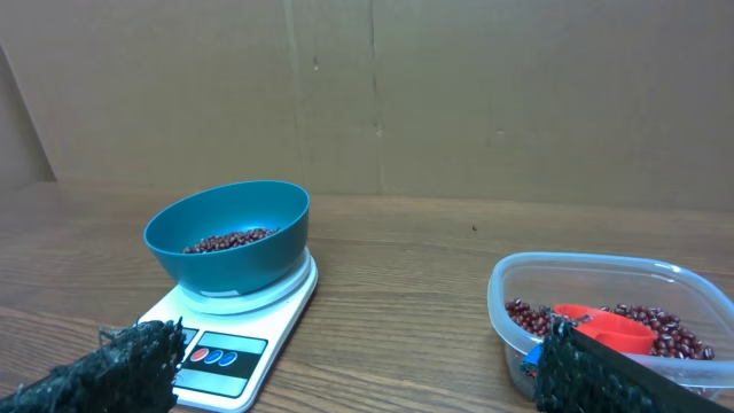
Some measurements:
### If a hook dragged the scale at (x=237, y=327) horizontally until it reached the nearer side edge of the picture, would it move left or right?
left

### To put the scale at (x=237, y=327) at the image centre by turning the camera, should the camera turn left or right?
left

